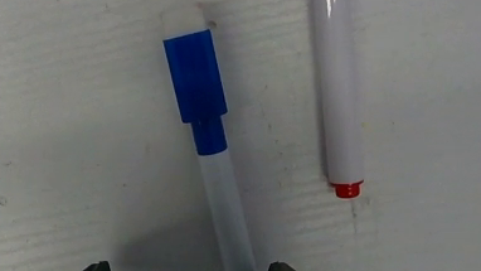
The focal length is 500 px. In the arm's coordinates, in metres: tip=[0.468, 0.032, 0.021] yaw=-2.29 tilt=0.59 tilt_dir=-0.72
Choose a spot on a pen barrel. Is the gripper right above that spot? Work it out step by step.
Pen barrel: at (217, 167)
Going straight down, the gripper lands at: (188, 240)
Gap right in the picture: about 0.009 m
Gap up in the picture: about 0.025 m
Picture right, in the arm's axes = (cos(yaw), sin(yaw)) = (cos(-2.29), sin(-2.29)) = (-0.659, -0.752)
Picture up, in the arm's axes = (-sin(yaw), cos(yaw)) = (0.752, -0.659)
Move = gap right * picture right + gap up * picture up = 0.009 * (-0.659, -0.752) + 0.025 * (0.752, -0.659) = (0.013, -0.023) m
Target = tip + move = (0.468, 0.032) + (0.013, -0.023) = (0.481, 0.009) m
Distance to move = sqrt(0.013^2 + (-0.023)^2) = 0.026 m
Lined up (within 0.02 m)? 0.026 >= 0.02, so no
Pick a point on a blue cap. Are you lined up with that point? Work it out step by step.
Blue cap: at (189, 53)
Going straight down, the gripper lands at: (188, 240)
Gap right in the picture: about 0.001 m
Gap up in the picture: about 0.057 m
Picture right, in the arm's axes = (cos(yaw), sin(yaw)) = (cos(-2.29), sin(-2.29)) = (-0.659, -0.752)
Picture up, in the arm's axes = (-sin(yaw), cos(yaw)) = (0.752, -0.659)
Move = gap right * picture right + gap up * picture up = 0.001 * (-0.659, -0.752) + 0.057 * (0.752, -0.659) = (0.042, -0.038) m
Target = tip + move = (0.468, 0.032) + (0.042, -0.038) = (0.510, -0.006) m
Distance to move = sqrt(0.042^2 + (-0.038)^2) = 0.057 m
Lined up (within 0.02 m)? 0.057 >= 0.02, so no
